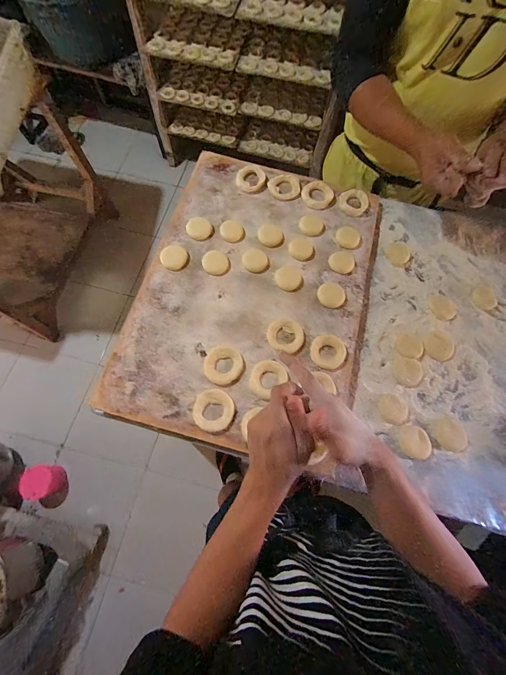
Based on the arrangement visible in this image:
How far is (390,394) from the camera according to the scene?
0.54m

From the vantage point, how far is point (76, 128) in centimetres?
195.3

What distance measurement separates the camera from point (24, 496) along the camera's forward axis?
123.8 centimetres

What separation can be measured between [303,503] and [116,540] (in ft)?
3.78

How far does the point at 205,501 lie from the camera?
1427 mm

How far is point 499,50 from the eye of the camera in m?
0.50

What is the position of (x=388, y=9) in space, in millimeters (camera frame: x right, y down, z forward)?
(447, -1080, 967)

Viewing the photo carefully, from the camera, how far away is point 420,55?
536 millimetres

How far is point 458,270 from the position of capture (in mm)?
639

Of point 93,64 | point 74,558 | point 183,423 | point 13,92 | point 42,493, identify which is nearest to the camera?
point 183,423

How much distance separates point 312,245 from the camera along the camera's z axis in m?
0.61

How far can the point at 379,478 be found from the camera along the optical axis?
0.35 m

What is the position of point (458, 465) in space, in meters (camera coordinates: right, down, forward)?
(0.360, 0.224, 0.507)

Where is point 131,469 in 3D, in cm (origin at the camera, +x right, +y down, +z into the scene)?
(-56.9, 62.2, 136.6)

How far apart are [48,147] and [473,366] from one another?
285.9 centimetres

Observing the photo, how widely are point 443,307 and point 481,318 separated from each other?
0.08 meters

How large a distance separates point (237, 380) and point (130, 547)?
122.1 cm

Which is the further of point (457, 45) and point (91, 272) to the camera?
point (91, 272)

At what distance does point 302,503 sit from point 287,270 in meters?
0.44

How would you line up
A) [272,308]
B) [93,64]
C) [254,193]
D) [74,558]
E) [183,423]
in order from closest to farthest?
1. [183,423]
2. [272,308]
3. [254,193]
4. [74,558]
5. [93,64]

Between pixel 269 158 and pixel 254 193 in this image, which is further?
pixel 269 158

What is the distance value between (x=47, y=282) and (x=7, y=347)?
0.40 m

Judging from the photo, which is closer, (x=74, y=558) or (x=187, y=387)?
(x=187, y=387)
